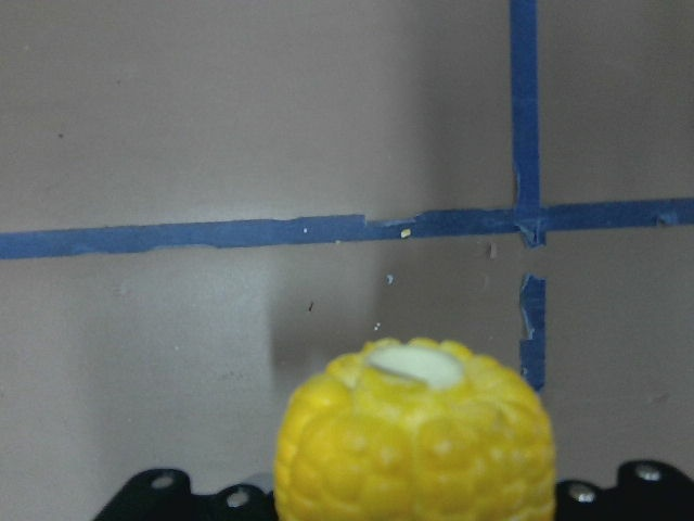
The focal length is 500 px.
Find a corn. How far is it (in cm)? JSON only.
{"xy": [420, 429], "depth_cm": 9.9}
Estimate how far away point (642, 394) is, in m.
0.20
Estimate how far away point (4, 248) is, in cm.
19.1
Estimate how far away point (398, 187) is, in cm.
19.0
